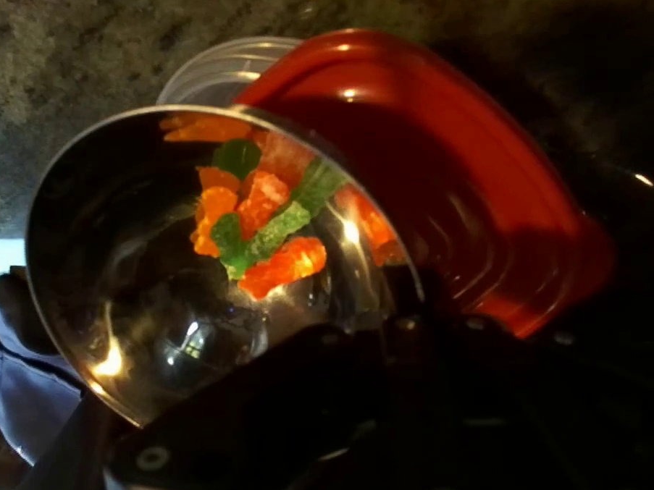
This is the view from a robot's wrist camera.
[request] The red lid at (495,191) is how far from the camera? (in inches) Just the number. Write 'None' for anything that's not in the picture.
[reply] 7.6
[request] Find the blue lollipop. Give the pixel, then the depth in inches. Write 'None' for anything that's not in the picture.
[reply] None
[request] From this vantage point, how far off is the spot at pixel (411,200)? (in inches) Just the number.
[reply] 7.9
